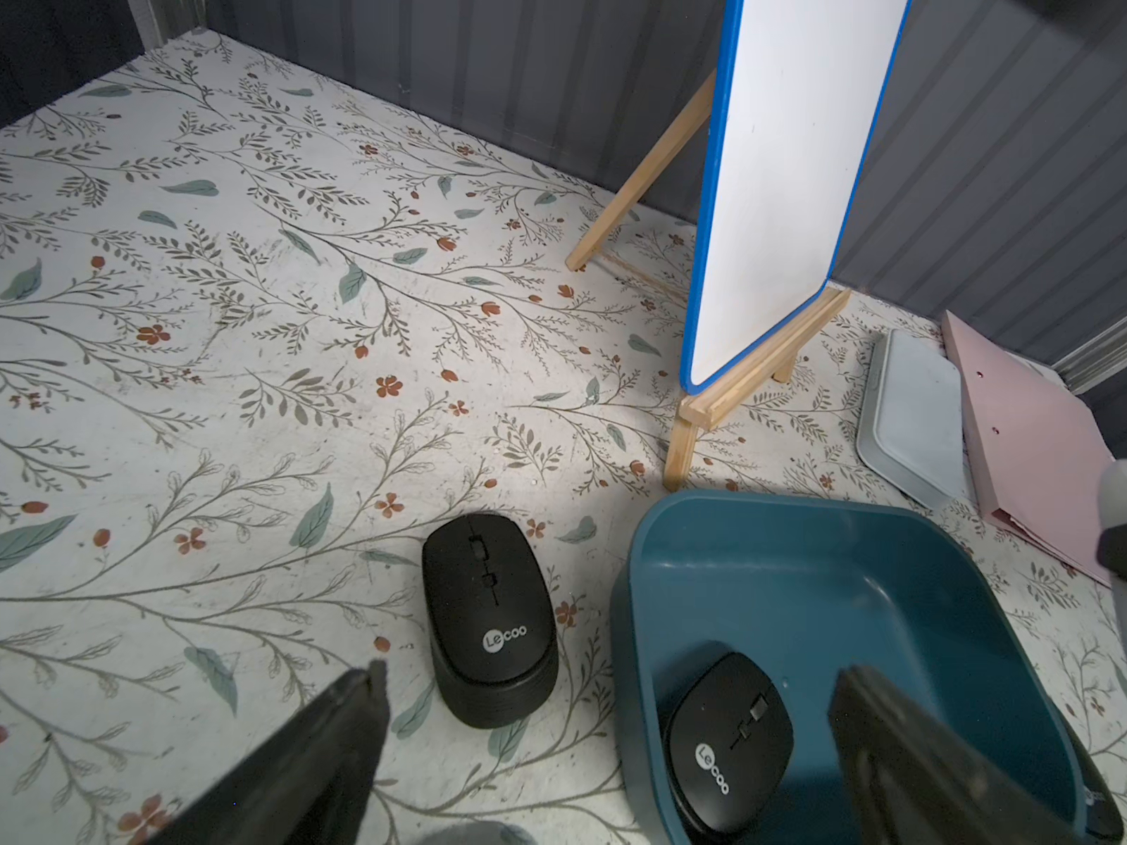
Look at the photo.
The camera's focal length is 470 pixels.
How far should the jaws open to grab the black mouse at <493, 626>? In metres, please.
~0.056 metres.
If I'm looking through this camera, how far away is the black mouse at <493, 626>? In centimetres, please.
~22.1 centimetres.
